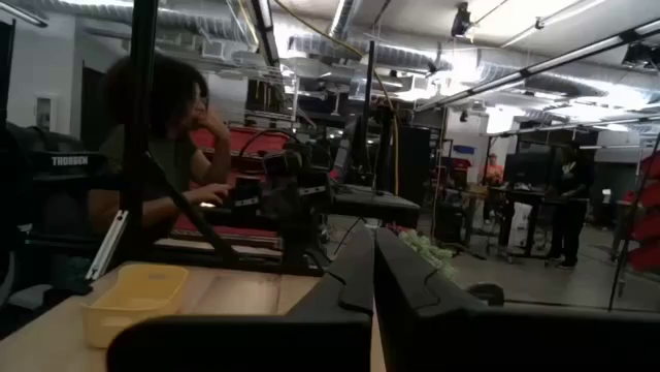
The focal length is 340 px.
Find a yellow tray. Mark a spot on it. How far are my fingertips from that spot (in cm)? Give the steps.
Where the fingertips would meet: pixel (365, 245), depth ≈ 10.9 cm
Yellow tray: pixel (142, 298), depth ≈ 54.4 cm
Ahead = object depth - fingertip depth = 54.4 - 10.9 = 43.5 cm
Right of the fingertips ≈ -32.1 cm
Down from the fingertips ≈ 16.1 cm
Straight-line distance = √(ahead² + right² + down²) = √(43.5² + (-32.1)² + 16.1²) = 56.4 cm
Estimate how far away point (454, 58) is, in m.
4.68
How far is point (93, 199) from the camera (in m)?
0.80
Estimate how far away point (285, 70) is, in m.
4.62
